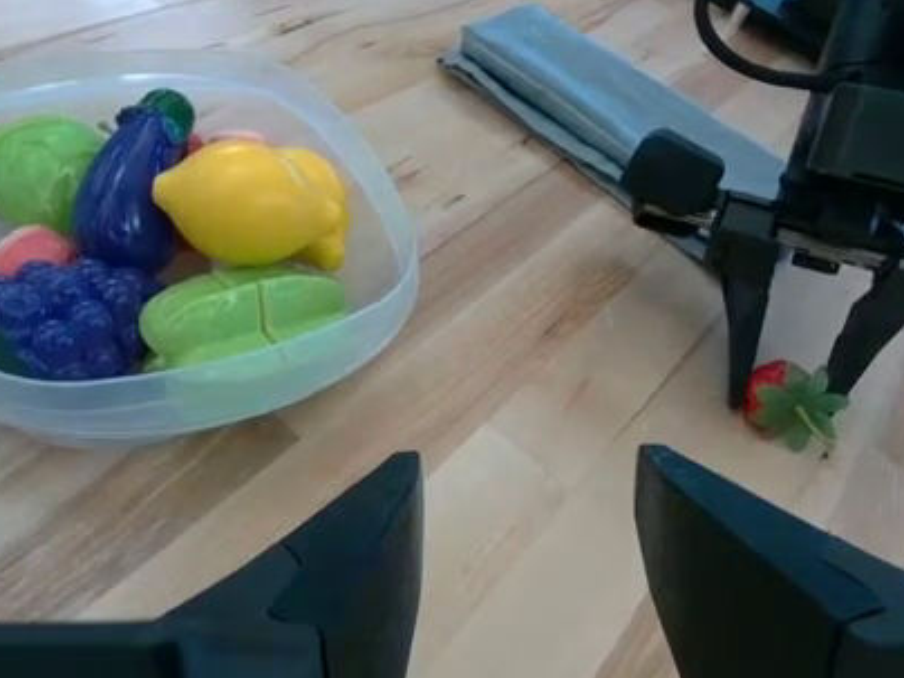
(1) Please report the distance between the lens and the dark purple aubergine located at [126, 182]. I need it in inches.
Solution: 9.7 inches
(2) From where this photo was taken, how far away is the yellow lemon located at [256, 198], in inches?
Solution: 9.8 inches
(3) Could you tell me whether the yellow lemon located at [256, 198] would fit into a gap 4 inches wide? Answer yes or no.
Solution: Yes
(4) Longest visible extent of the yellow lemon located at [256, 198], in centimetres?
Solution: 7.4 centimetres
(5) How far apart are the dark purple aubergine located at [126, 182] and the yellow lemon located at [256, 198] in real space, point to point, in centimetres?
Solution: 4.5 centimetres
